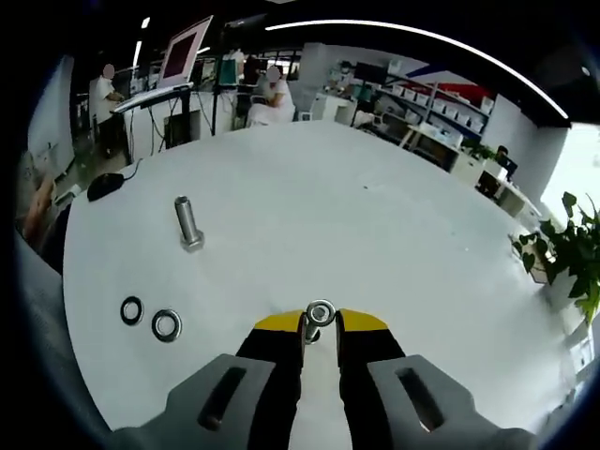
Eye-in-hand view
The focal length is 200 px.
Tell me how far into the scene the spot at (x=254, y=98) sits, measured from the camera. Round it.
about 2.2 m

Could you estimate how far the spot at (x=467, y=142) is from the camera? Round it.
about 2.2 m

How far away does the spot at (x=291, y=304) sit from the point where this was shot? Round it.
about 0.2 m

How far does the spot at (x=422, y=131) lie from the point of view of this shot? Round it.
about 2.3 m

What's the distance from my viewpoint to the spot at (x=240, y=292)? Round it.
about 0.2 m

